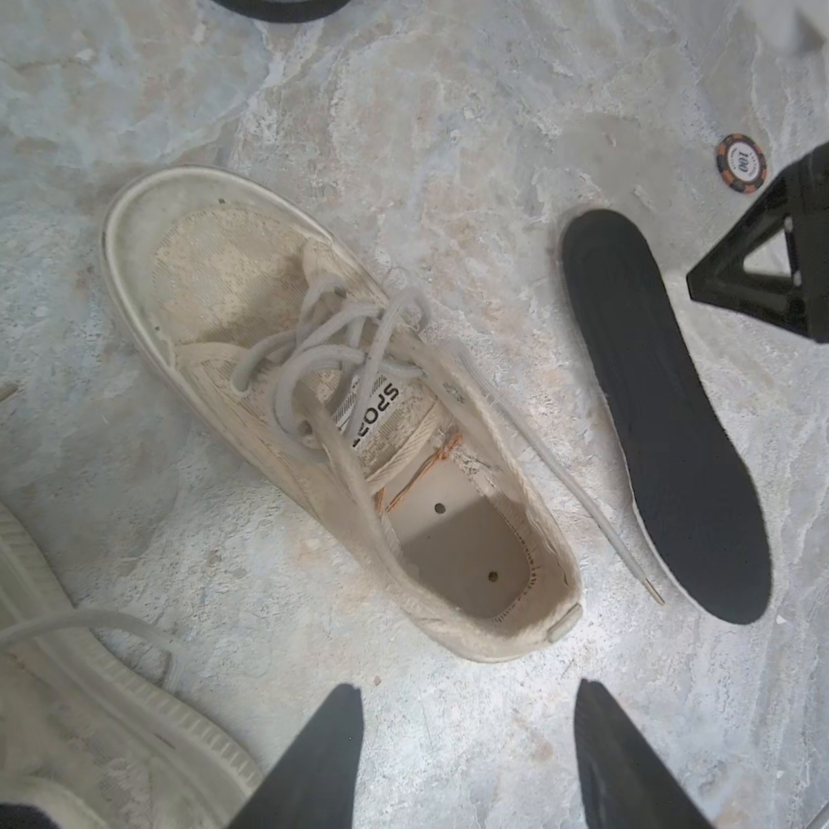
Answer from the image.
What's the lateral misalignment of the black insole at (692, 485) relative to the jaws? Around 13.1 cm to the right.
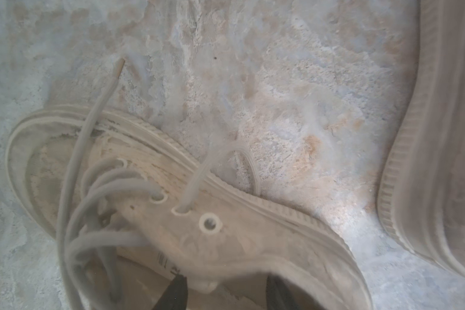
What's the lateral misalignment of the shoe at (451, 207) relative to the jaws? Around 10.8 cm to the right.
